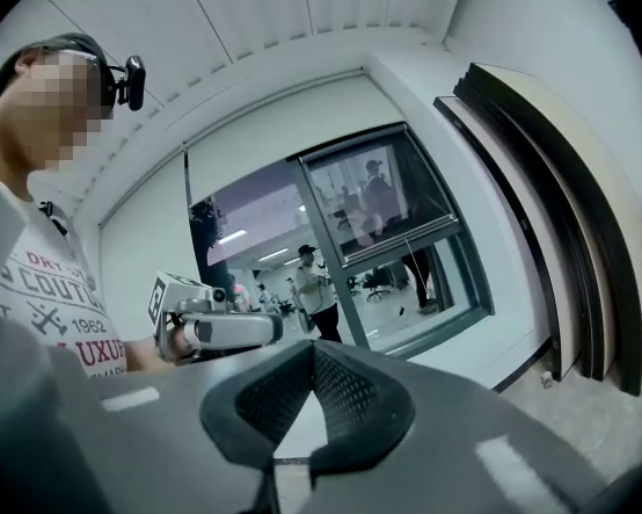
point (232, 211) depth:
107.3 cm.
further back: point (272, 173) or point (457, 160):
Point (272, 173).
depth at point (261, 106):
111.6 cm.
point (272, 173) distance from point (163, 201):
97.2 cm.
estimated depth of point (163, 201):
110.2 cm.
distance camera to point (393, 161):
109.7 cm.
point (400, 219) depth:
104.6 cm.
